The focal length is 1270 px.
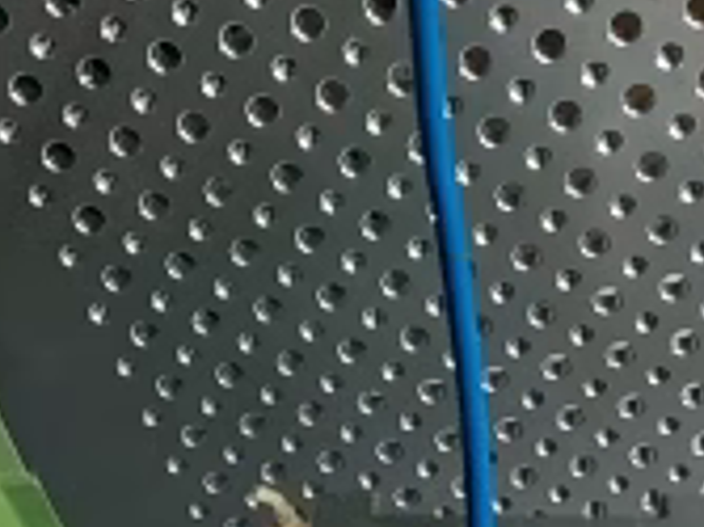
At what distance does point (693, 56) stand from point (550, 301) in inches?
3.29

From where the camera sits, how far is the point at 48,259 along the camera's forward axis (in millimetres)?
388

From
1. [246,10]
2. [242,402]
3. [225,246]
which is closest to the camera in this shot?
[246,10]

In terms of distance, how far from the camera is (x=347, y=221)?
0.370m

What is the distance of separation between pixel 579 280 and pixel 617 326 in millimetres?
20

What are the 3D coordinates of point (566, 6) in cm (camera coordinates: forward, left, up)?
(33.4, -5.6, 6.7)

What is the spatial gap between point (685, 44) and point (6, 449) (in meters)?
0.250

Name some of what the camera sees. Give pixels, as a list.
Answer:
- blue cable (444,208)

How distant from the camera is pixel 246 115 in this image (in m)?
0.358

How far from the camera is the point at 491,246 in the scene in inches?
14.51

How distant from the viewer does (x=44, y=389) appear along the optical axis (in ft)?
1.356

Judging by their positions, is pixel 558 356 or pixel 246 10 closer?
pixel 246 10

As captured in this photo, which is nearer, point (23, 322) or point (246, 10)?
point (246, 10)

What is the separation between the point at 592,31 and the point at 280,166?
95 millimetres

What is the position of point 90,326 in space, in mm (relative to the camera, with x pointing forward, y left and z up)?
(399, 79, -20)

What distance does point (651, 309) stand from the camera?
1.224 ft

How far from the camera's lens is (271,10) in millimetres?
342

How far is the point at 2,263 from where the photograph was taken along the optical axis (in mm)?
391
